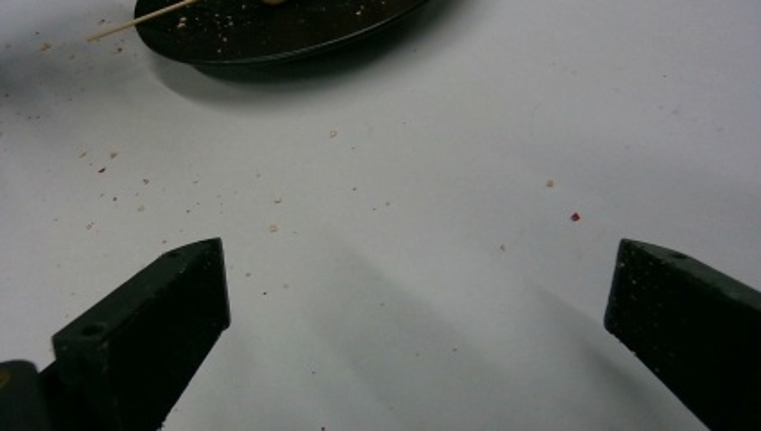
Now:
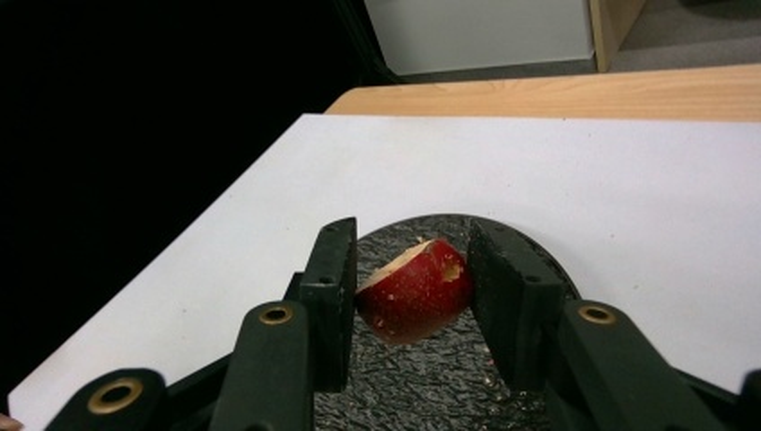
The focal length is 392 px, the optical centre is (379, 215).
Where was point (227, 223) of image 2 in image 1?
out of view
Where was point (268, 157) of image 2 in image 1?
out of view
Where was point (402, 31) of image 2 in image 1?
out of view
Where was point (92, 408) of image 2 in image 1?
on the gripper
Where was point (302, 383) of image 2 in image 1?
on the gripper
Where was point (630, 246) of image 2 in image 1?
out of view
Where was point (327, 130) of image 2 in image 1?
out of view
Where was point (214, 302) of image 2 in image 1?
out of view
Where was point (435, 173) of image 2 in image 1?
out of view
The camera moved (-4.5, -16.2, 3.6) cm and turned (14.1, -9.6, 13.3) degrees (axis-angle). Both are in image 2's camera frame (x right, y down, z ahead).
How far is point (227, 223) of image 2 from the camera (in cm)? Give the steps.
Same point in image 1: out of view, so can't triangulate
Estimated depth ≈ 48.3 cm
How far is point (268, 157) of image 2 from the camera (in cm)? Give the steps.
Same point in image 1: out of view, so can't triangulate
Estimated depth ≈ 56.6 cm
